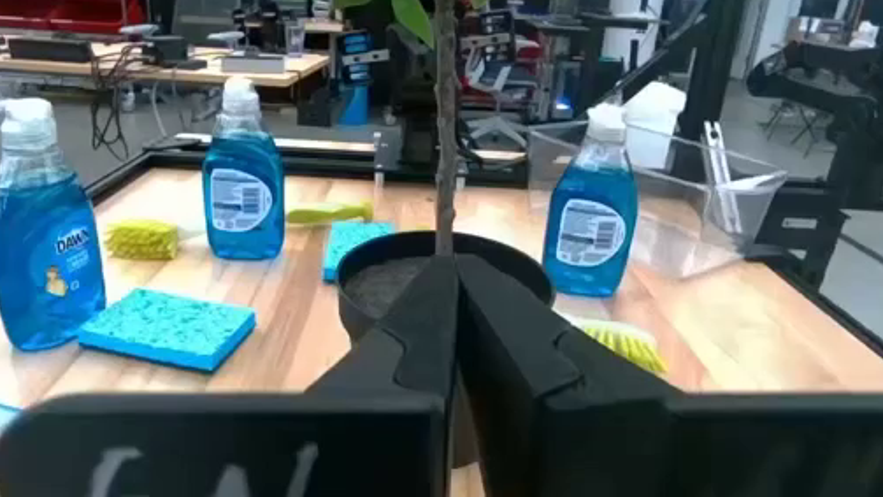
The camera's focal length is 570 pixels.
<question>To put the plant pot at (404, 248) at the sponge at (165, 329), which way in the frame must it move? Answer with up or down.</question>
<answer>down</answer>
<question>Which direction, right or left, gets the plant pot at (404, 248) over to the sponge?</question>
<answer>left</answer>
<question>Which way, left or right, should the plant pot at (404, 248) be dragged across the image to reach the blue bottle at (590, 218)?</question>
<answer>right</answer>
<question>In the image, to move the blue bottle to the sponge, is the direction down or up?</question>
<answer>down</answer>
<question>With an aperture of 20cm, is the gripper too narrow for the blue bottle? (yes/no)</question>
<answer>No.</answer>
